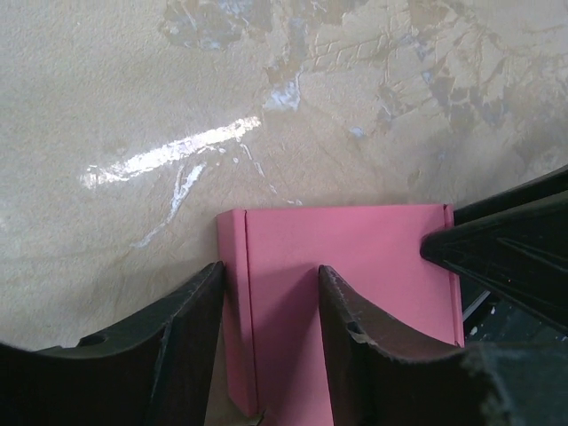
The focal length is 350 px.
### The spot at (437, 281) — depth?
It's roughly 18.3 centimetres from the lens.

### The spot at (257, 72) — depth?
It's roughly 17.3 centimetres from the lens.

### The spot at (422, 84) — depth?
It's roughly 22.7 centimetres from the lens.

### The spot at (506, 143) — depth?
It's roughly 26.5 centimetres from the lens.

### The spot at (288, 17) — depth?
It's roughly 18.4 centimetres from the lens.

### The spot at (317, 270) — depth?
It's roughly 15.0 centimetres from the lens.

